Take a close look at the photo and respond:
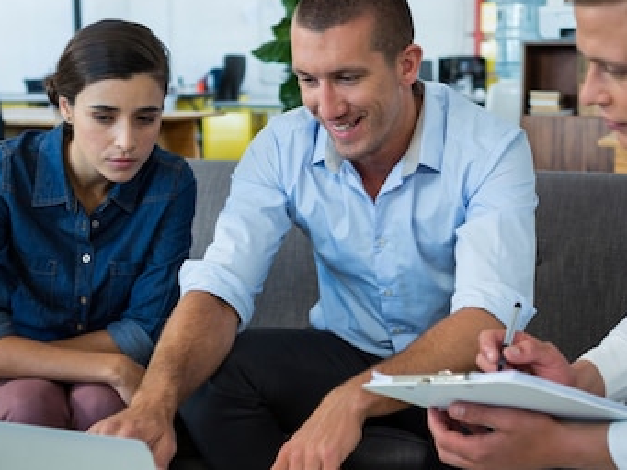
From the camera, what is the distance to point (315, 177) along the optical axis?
1.90 metres

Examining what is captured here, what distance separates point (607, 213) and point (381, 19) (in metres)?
0.71

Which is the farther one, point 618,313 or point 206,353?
point 618,313

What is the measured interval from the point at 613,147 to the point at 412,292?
3.13 metres

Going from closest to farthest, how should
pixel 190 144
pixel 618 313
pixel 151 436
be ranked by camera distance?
pixel 151 436 → pixel 618 313 → pixel 190 144

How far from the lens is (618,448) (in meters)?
1.06

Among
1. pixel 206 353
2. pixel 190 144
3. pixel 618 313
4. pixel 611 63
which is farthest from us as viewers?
pixel 190 144

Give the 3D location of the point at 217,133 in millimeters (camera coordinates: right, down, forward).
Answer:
(-635, -681, 6998)

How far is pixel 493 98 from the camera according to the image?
5848mm

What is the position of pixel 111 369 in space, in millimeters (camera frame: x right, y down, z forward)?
(-338, 228, 1759)

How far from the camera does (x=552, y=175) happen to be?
86.4 inches

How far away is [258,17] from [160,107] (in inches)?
395

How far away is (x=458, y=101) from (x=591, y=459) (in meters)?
0.96

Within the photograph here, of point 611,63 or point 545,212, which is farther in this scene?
point 545,212

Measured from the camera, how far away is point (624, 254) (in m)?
2.07

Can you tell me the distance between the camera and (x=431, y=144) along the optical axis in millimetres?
1823

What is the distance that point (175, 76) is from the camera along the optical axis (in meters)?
11.9

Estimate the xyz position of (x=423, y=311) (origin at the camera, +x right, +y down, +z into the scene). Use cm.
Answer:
(20, 14, 186)

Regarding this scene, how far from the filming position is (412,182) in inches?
72.1

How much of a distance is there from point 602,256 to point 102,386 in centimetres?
102

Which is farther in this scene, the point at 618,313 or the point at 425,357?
the point at 618,313

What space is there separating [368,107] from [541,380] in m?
0.86

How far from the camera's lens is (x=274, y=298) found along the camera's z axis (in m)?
2.33
